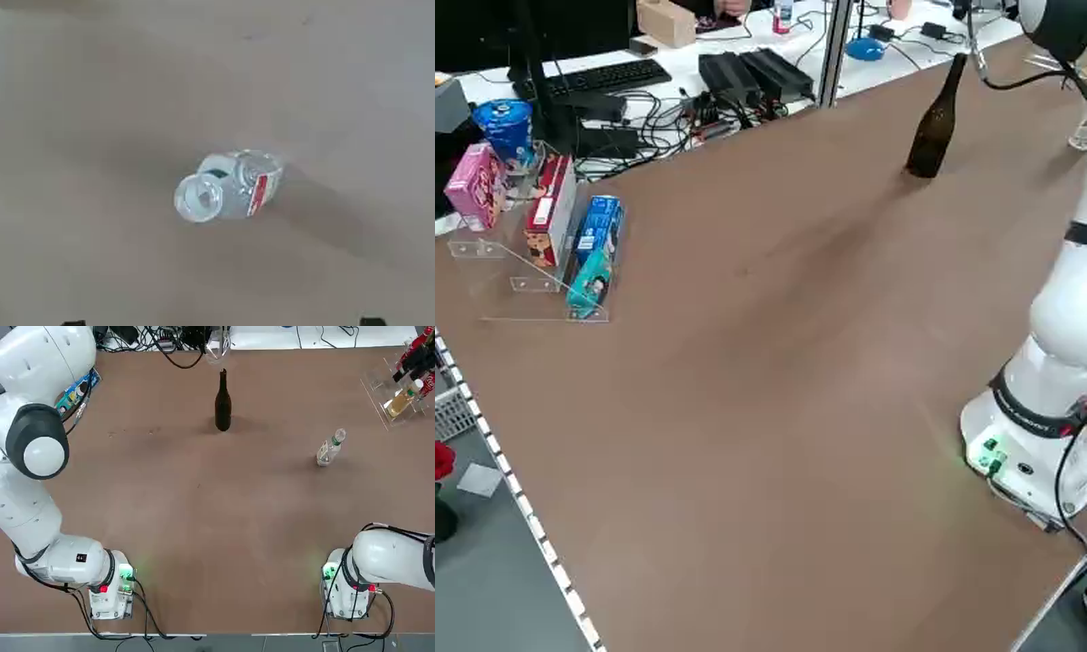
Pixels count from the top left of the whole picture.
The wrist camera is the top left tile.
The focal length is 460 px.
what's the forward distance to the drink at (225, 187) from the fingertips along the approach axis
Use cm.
around 25.4 cm
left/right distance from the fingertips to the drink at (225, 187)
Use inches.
0.7 in left
